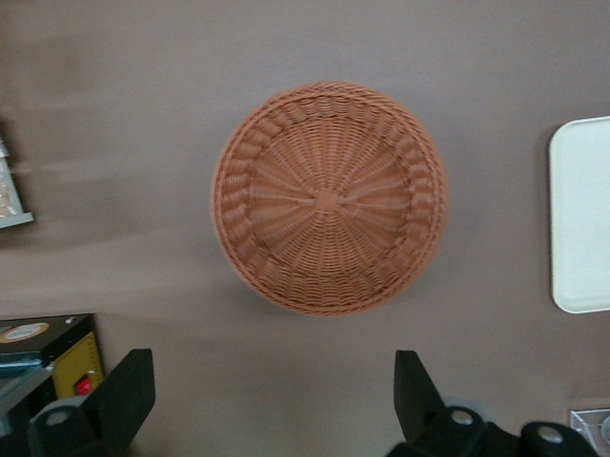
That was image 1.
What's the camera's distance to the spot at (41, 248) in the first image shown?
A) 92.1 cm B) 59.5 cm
B
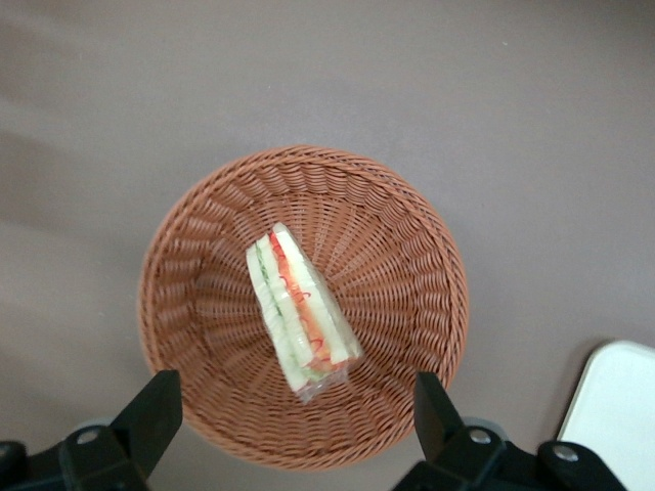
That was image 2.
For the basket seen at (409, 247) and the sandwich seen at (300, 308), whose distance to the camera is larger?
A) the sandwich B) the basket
B
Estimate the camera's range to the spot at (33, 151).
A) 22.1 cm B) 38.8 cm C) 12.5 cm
B
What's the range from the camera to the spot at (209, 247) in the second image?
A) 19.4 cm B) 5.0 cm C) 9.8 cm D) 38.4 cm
D
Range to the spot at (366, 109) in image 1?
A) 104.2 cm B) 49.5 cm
B
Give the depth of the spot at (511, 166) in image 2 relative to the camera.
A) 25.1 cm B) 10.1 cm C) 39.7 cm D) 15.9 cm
C
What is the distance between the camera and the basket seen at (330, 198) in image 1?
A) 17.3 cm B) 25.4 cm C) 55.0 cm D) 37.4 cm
C
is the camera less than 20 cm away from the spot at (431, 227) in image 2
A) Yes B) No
B
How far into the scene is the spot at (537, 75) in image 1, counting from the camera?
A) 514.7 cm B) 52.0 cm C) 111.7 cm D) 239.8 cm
B
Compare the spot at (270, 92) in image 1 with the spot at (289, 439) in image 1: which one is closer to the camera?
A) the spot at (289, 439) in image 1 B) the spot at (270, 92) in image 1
B
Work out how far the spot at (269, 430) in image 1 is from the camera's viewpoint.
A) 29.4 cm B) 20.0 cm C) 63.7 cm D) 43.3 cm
C
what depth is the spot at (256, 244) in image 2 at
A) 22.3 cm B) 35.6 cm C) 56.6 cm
B
